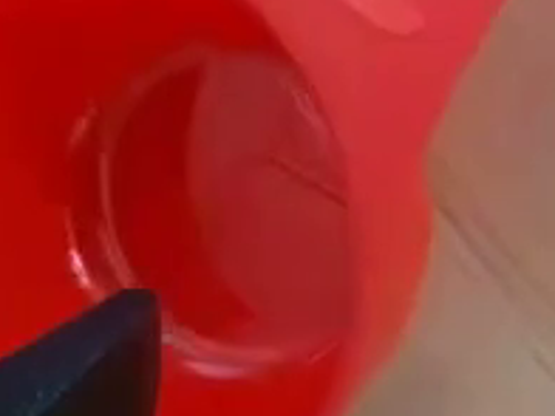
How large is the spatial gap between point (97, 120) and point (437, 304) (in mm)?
64

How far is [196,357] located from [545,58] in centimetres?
7.4

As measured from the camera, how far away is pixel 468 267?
0.467 feet

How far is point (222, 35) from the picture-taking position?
0.148m

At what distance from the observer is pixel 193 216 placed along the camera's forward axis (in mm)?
159

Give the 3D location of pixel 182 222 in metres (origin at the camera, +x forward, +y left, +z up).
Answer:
(0.159, 0.016, -0.002)

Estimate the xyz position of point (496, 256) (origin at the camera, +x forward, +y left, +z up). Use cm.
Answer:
(14.0, -3.4, -0.7)

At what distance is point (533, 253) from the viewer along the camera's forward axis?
0.138 meters

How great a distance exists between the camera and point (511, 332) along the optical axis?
0.462ft

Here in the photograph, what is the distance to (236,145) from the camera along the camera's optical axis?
0.504 ft

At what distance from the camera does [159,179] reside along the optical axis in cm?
15.9

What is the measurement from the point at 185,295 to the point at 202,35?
0.044 m

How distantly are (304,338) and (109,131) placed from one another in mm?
48

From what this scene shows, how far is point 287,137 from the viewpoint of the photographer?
0.150 meters

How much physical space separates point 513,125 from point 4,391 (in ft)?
0.283

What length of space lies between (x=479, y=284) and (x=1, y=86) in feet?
0.257

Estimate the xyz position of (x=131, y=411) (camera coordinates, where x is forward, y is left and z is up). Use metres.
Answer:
(0.096, 0.015, -0.021)

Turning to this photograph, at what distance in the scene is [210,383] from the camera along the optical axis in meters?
0.153
